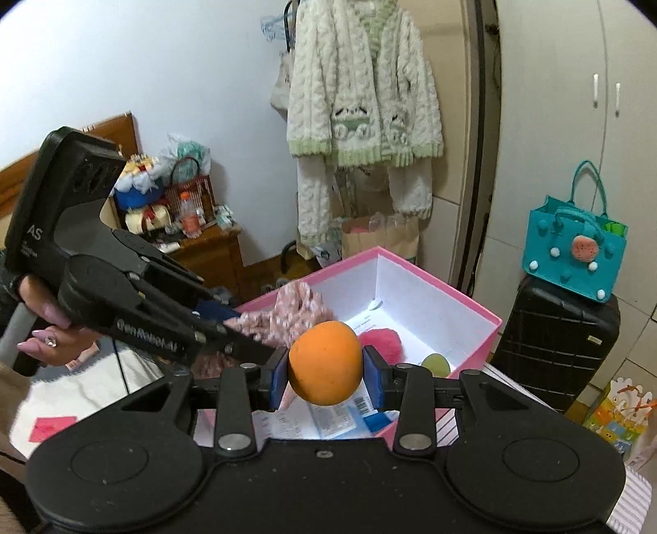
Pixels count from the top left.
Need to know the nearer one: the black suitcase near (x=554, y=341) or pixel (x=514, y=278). The black suitcase near (x=554, y=341).
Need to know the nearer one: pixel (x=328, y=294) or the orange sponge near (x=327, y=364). The orange sponge near (x=327, y=364).
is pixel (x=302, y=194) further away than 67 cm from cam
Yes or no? Yes.
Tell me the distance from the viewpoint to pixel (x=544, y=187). About 73.2 cm.
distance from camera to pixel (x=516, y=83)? About 63.7 cm.
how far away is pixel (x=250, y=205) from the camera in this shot About 152.3 cm.
